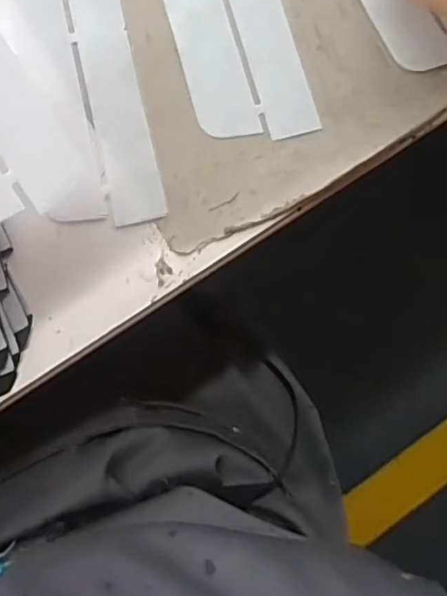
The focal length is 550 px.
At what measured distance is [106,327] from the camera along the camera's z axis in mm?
310

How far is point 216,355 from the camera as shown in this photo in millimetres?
498

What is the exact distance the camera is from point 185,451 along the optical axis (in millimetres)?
389

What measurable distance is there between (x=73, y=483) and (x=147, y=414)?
68mm

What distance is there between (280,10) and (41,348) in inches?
9.51

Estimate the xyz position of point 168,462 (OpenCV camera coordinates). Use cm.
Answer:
(-3.8, 9.9, 38.4)

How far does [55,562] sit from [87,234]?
0.498ft

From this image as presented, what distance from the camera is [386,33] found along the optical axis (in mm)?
324

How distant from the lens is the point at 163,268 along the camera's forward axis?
0.311 m

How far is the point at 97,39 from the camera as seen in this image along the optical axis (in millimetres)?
298

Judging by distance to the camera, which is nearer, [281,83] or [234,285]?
[281,83]

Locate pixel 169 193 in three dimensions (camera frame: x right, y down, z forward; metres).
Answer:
(-0.031, -0.060, 0.310)

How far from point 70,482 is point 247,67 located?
27.7cm

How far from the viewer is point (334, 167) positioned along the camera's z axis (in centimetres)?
31.7

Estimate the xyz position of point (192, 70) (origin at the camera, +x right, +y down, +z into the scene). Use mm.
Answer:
(-17, -135, 308)

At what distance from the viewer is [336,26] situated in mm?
319

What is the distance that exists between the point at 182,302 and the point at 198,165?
0.657 feet

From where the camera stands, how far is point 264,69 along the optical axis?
0.315m

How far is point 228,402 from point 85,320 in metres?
0.194

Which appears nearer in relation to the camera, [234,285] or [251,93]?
[251,93]
